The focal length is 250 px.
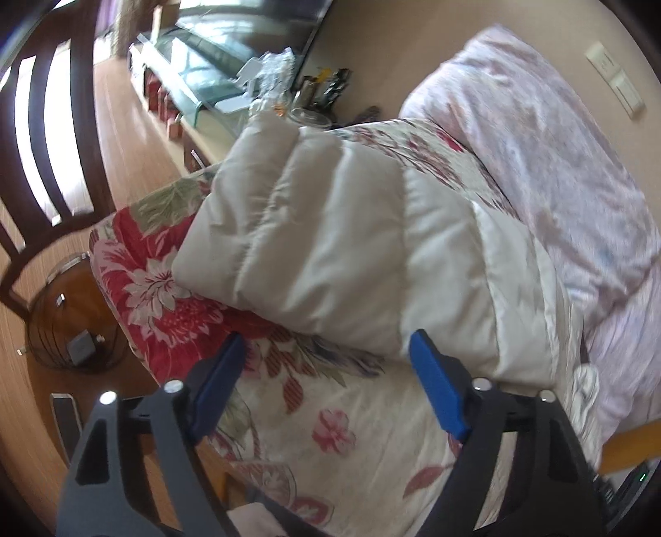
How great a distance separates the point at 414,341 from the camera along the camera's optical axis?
4.32 inches

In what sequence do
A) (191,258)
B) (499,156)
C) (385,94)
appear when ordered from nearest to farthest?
(191,258) < (499,156) < (385,94)

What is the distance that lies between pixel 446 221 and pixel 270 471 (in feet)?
0.65

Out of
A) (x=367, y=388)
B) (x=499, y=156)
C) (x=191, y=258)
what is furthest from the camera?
(x=499, y=156)

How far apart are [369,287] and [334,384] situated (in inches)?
2.17

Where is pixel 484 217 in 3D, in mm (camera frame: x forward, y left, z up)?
(216, -154, 52)

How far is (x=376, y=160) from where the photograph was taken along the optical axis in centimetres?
16.4

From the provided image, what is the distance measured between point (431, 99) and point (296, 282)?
1.385 feet

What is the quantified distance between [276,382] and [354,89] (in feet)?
2.58

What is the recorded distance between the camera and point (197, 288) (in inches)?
4.27

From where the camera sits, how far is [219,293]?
4.27 inches

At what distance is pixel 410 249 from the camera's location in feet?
0.50

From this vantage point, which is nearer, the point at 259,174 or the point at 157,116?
the point at 259,174

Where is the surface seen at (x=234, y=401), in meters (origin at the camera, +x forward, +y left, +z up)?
(0.103, 0.045, -0.062)

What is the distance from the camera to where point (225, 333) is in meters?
0.12

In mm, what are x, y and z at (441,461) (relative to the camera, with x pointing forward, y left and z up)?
(130, -80, -137)

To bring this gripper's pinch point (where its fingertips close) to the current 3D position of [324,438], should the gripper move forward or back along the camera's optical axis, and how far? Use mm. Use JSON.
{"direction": "back", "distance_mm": 20}

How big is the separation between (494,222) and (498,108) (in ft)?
0.89

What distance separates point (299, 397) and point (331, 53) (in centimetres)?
85.2

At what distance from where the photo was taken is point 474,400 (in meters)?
0.07

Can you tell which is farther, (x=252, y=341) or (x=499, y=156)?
(x=499, y=156)

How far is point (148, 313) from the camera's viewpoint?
0.333 ft

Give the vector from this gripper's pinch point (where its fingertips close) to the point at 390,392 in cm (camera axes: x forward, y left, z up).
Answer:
(0.6, -3.7, -3.9)

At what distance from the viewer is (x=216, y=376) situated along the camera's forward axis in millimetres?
80

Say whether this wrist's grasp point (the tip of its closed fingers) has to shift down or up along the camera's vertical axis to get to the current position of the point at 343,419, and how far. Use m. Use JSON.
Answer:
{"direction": "down", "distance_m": 0.046}

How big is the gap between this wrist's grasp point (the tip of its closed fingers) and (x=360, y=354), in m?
0.02
